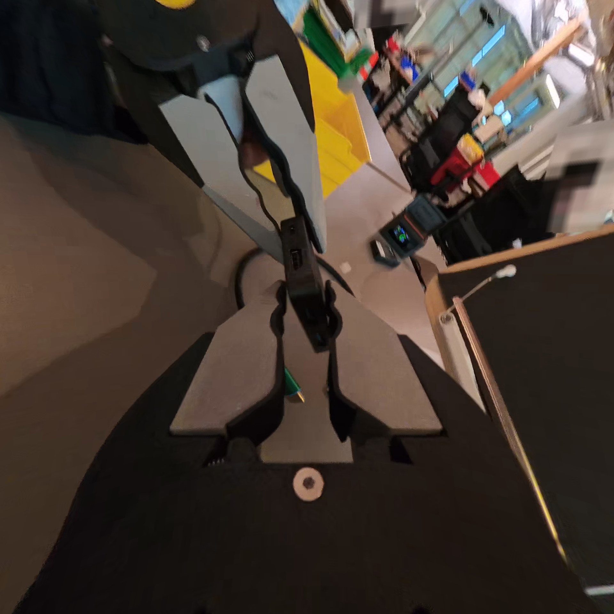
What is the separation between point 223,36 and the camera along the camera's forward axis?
124mm

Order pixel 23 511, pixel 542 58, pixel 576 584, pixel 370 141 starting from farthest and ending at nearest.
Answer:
pixel 542 58 > pixel 370 141 > pixel 23 511 > pixel 576 584

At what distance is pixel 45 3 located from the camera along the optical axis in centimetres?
16.6

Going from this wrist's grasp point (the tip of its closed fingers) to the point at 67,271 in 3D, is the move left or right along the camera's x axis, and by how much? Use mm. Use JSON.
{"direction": "left", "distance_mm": 156}

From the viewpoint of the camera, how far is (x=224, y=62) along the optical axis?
13.4 cm

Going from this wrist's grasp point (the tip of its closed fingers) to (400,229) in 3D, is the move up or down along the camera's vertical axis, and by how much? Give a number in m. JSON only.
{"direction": "up", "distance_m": 0.127}

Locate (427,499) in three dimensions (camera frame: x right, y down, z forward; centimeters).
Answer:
(2.2, 3.6, 4.8)

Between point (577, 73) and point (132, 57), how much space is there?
813.4 centimetres

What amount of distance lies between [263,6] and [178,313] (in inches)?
7.36

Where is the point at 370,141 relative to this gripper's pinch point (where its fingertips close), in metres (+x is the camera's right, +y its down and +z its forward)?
(0.183, -0.463, 0.589)

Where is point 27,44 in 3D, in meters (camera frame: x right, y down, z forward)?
(-0.184, -0.172, 0.169)

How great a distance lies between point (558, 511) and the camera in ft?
0.602

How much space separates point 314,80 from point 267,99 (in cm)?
37.7

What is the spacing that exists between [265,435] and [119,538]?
37mm

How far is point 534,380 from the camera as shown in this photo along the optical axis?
22.2 cm

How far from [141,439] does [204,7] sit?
182 mm

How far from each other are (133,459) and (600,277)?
14.37 inches

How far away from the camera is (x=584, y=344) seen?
22.1cm

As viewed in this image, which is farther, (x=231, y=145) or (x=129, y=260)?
(x=129, y=260)

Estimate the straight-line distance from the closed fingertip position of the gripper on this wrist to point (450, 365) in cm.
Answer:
18.2

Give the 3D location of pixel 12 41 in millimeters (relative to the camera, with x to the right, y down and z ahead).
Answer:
(-191, -172, 167)

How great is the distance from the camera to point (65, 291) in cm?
16.3

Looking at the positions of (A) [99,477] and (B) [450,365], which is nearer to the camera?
(A) [99,477]

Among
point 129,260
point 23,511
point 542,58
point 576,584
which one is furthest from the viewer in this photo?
point 542,58

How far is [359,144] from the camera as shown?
0.354 metres

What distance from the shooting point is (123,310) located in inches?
7.00

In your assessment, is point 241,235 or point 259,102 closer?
point 259,102
